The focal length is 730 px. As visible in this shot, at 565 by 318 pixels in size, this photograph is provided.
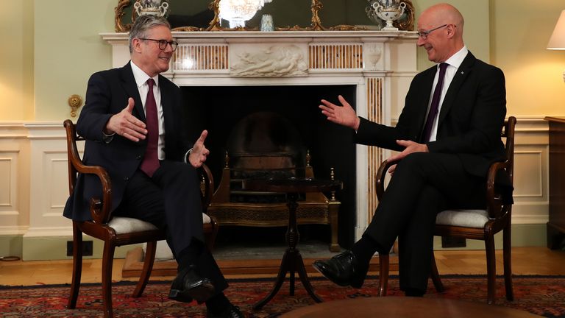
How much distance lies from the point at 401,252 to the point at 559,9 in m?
2.74

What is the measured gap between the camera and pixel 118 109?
10.7 feet

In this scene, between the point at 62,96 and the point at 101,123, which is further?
the point at 62,96

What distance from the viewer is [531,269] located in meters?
4.25

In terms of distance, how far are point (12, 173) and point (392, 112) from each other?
97.2 inches

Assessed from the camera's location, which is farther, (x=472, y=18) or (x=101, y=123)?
(x=472, y=18)

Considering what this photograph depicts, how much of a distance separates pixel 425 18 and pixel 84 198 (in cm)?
178

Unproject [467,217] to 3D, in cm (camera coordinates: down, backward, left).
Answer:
(25, -318, -81)

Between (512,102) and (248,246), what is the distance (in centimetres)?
203

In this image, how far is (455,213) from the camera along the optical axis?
321 centimetres

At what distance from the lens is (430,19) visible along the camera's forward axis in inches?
136

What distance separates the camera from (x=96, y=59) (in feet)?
15.1

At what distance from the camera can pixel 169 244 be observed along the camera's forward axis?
3.04m

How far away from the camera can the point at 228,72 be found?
455 centimetres

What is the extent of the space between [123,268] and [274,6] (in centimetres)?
185

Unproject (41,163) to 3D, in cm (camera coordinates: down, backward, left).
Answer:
(3, -459, 151)

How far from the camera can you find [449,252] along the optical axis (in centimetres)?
481

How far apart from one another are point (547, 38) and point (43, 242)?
3.58m

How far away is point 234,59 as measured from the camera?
455cm

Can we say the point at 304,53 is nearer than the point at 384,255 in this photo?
No

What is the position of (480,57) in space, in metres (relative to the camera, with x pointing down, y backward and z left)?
(-0.66, -4.79, -1.29)
